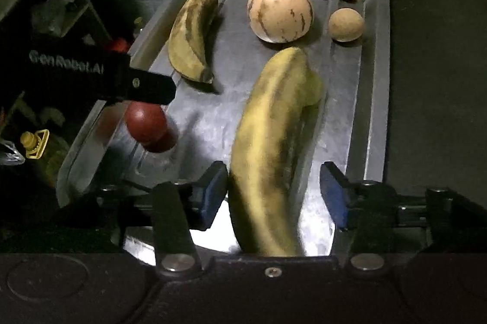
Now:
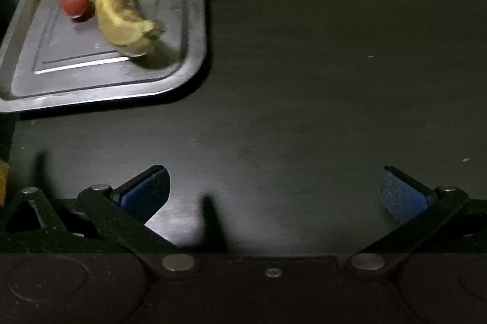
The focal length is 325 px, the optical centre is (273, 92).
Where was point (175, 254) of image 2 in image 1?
on the gripper
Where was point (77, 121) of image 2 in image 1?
hidden
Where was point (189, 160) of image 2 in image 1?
out of view
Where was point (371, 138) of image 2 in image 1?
out of view
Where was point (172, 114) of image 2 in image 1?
out of view
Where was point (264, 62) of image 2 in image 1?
hidden
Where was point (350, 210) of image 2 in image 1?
out of view
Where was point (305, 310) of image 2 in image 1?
on the gripper
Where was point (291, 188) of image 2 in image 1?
out of view
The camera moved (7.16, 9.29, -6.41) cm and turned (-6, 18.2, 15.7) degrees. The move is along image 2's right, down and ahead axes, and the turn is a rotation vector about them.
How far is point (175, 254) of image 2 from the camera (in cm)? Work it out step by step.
Same point in image 1: it moves with the camera, so can't triangulate
Estimated depth ~ 5.9 cm
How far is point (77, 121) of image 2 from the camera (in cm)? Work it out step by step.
Same point in image 1: hidden, so can't triangulate
Estimated depth ~ 21.4 cm
